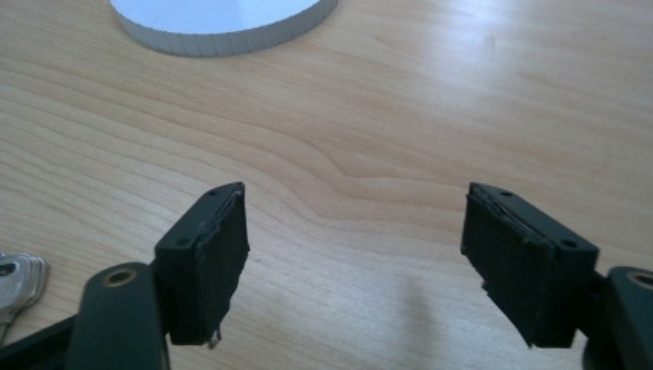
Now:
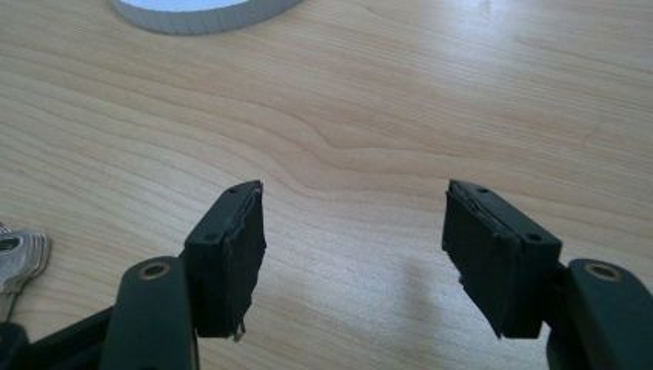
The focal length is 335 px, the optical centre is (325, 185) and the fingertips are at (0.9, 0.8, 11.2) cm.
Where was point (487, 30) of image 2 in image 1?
[493, 64]
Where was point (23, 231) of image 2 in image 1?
[19, 256]
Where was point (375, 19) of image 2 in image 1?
[384, 49]
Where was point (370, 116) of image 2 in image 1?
[382, 145]
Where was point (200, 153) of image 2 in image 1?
[210, 177]
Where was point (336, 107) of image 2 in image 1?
[348, 134]
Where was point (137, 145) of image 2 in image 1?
[144, 167]
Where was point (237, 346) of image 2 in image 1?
out of view
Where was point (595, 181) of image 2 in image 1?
[606, 216]
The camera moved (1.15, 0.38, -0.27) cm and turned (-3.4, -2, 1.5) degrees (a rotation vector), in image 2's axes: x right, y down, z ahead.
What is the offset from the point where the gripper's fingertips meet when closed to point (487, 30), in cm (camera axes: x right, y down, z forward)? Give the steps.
Same point in image 1: (493, 64)
Lens distortion: small
With the camera's turn undone = (493, 64) rotated by (3.4, 2, -1.5) degrees = (509, 34)
Disparity in x = 509 − 487 = 22 px
Pixels from centre = 509 − 325 = 184 px
Depth = (focal length × move right − pixels from centre × move ahead) / disparity = (335 × 1.15 − 184 × (-0.27)) / 22 = (385.25 − (-49.68)) / 22 = 434.93 / 22 = 19.8 cm
Right of the camera ≈ 9.7 cm
Down from the camera ≈ -9.3 cm
Offset = (right, down, depth) − fingertips = (9.7, -9.3, 19.8) − (0.9, 0.8, 11.2) = (8.8, -10.1, 8.6) cm
Between the fingers? no
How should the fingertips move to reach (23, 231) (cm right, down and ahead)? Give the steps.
Same point in image 1: (19, 256)
Lens distortion: small
With the camera's turn undone = (19, 256) rotated by (3.4, 2, -1.5) degrees = (45, 241)
Disparity in x = 45 − 23 = 22 px
Pixels from centre = 45 − 325 = -280 px
Depth = (focal length × move right − pixels from centre × move ahead) / disparity = (335 × 1.15 − (-280) × (-0.27)) / 22 = (385.25 − 75.6) / 22 = 309.65 / 22 = 14.1 cm
Right of the camera = (x − centre x) × depth / focal length = (23 − 325) × 14.1 / 335 = -12.7 cm
Down from the camera = (y − centre y) × depth / focal length = (231 − 185) × 14.1 / 335 = 1.9 cm
Offset = (right, down, depth) − fingertips = (-12.7, 1.9, 14.1) − (0.9, 0.8, 11.2) = (-13.6, 1.1, 2.9) cm
Between the fingers? no
